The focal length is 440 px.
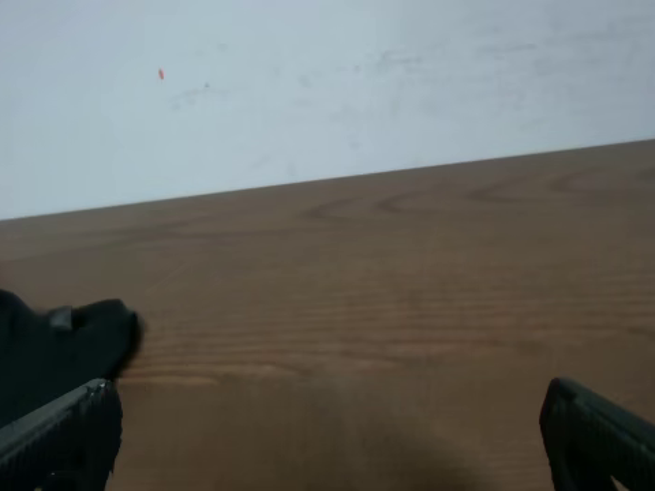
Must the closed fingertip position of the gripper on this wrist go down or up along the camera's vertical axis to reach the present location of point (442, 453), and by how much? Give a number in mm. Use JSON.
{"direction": "down", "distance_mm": 88}

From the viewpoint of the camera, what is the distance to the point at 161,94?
563 mm

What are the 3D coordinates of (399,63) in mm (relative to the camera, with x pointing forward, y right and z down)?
(545, 88, -224)

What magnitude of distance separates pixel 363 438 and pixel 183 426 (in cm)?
12.1

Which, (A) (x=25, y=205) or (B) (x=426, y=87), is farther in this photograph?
(A) (x=25, y=205)

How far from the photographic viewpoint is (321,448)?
0.270m

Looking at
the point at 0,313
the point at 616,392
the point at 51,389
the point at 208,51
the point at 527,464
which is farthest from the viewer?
the point at 208,51

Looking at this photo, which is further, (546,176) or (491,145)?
(491,145)

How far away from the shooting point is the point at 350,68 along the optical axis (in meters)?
0.549

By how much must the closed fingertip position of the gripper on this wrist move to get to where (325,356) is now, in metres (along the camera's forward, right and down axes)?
(0.239, 0.000, 0.050)

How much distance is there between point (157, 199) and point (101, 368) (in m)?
0.359

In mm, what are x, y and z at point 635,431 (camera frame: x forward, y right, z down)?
(70, 49, 29)

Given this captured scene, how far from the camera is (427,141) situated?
1.958 ft

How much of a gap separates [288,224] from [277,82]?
0.607 ft

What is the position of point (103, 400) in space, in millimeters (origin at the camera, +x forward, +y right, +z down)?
(88, -45, 31)

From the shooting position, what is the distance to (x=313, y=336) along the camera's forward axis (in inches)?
13.99

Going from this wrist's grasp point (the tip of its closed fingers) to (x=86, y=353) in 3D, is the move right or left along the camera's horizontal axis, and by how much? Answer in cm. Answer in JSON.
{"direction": "left", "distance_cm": 18.2}

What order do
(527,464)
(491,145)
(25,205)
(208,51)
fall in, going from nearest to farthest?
(527,464)
(208,51)
(491,145)
(25,205)

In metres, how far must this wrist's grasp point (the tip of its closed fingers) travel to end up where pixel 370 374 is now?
0.230

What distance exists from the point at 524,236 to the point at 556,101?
0.242 meters

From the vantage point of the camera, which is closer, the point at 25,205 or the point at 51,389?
the point at 51,389

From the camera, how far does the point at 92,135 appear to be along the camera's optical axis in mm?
590

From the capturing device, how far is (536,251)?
414mm

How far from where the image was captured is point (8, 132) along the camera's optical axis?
0.588m

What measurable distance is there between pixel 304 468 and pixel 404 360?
104 millimetres

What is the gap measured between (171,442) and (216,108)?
42.2 cm

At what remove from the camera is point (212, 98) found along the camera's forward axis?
56.7cm
